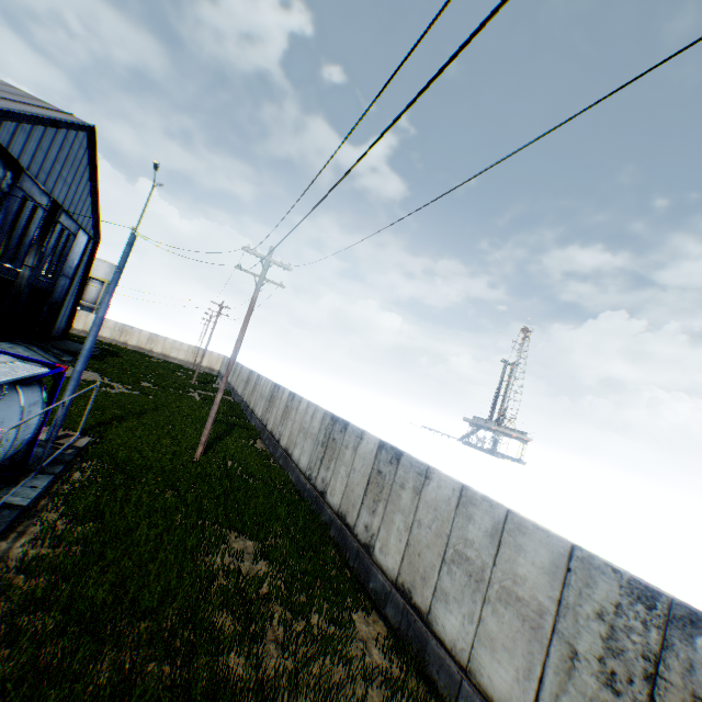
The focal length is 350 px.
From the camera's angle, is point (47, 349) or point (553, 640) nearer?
point (553, 640)

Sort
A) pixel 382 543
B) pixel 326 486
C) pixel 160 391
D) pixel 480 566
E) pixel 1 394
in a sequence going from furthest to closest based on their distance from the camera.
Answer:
pixel 160 391
pixel 326 486
pixel 382 543
pixel 1 394
pixel 480 566

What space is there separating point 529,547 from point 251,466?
42.6 ft

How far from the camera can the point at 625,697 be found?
442 cm

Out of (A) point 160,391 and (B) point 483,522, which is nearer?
(B) point 483,522

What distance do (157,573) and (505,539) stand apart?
6969 millimetres

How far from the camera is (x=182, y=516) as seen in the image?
375 inches

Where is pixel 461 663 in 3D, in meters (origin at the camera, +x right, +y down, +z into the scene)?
(2.01, 5.70, 6.41)

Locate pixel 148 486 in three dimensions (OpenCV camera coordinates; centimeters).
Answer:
(-618, 414, 1073)

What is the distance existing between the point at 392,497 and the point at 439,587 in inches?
101

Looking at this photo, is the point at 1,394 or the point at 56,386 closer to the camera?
the point at 1,394

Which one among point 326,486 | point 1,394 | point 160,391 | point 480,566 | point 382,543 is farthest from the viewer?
point 160,391

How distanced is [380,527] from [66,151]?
31.0 metres

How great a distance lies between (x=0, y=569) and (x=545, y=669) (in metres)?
9.19

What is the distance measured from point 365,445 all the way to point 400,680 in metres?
6.02

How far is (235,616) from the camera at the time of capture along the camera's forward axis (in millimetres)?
6445

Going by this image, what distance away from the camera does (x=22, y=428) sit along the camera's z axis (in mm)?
8164

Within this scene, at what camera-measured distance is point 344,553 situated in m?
10.6

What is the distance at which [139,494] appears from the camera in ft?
32.8

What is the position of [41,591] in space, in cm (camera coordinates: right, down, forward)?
(-502, 390, 569)

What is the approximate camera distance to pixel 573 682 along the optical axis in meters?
4.92

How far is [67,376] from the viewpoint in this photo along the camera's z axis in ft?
72.8

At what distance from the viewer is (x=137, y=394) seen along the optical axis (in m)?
23.5
